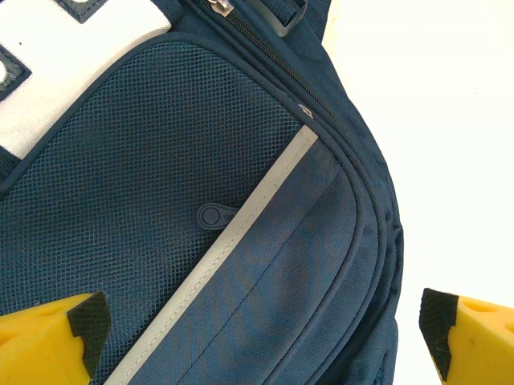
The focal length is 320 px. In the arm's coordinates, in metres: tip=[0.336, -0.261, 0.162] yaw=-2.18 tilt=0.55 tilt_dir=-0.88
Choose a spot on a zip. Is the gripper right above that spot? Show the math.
Zip: at (265, 48)
Going straight down, the gripper lands at: (241, 272)
Gap right in the image: about 0.016 m
Gap up in the image: about 0.124 m
Image right, in the arm's axes = (cos(yaw), sin(yaw)) = (cos(-2.18), sin(-2.18)) = (-0.572, -0.820)
Image up, in the arm's axes = (-sin(yaw), cos(yaw)) = (0.820, -0.572)
Move = gap right * image right + gap up * image up = 0.016 * (-0.572, -0.820) + 0.124 * (0.820, -0.572) = (0.093, -0.084) m
Goal = tip + move = (0.336, -0.261) + (0.093, -0.084) = (0.429, -0.345) m
Distance to move = sqrt(0.093^2 + (-0.084)^2) = 0.125 m
Lined up (within 0.02 m)? 0.125 >= 0.02, so no
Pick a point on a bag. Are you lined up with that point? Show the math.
Bag: at (201, 201)
Going straight down, the gripper lands at: (241, 272)
Gap right in the image: about -0.020 m
Gap up in the image: about 0.036 m
Image right, in the arm's axes = (cos(yaw), sin(yaw)) = (cos(-2.18), sin(-2.18)) = (-0.572, -0.820)
Image up, in the arm's axes = (-sin(yaw), cos(yaw)) = (0.820, -0.572)
Move = gap right * image right + gap up * image up = -0.020 * (-0.572, -0.820) + 0.036 * (0.820, -0.572) = (0.041, -0.004) m
Goal = tip + move = (0.336, -0.261) + (0.041, -0.004) = (0.377, -0.265) m
Distance to move = sqrt(0.041^2 + (-0.004)^2) = 0.041 m
Lined up (within 0.02 m)? 0.041 >= 0.02, so no
